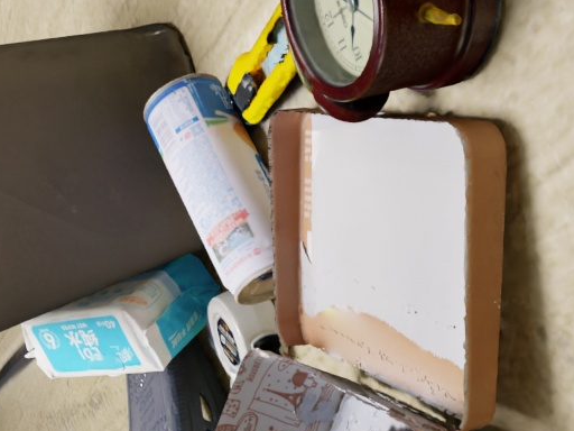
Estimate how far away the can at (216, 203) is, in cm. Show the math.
Edges: (171, 81), (273, 297)
Physical size: about 14.2 cm
Apparent size = sqrt((273 - 171)^2 + (297 - 81)^2) = 239 px
Focal length: about 1030 px
Depth = focal length * physical size / apparent size = 1030 * 14.2 / 239 = 61.2 cm
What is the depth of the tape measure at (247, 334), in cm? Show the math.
Edges: (229, 292), (229, 378)
Physical size: about 5.7 cm
Apparent size = 378 - 292 = 86 px
Depth = focal length * physical size / apparent size = 1030 * 5.7 / 86 = 68.3 cm
